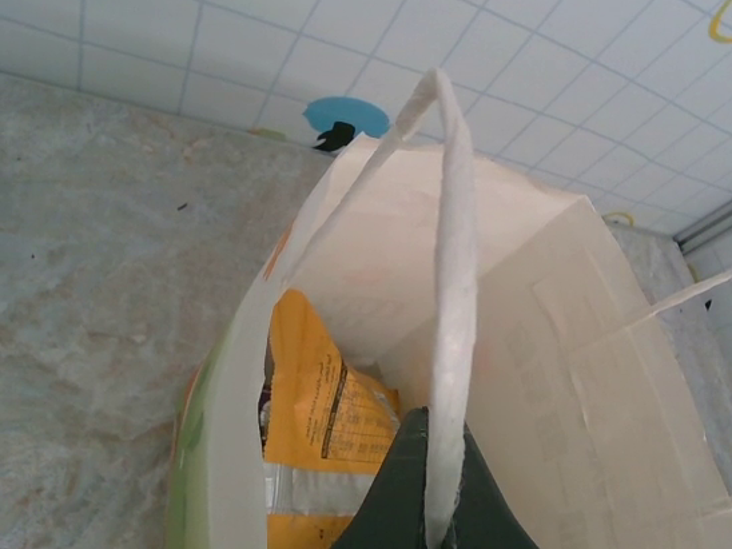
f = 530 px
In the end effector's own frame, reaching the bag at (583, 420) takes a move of 73 mm right, 110 mm down and 114 mm forward.
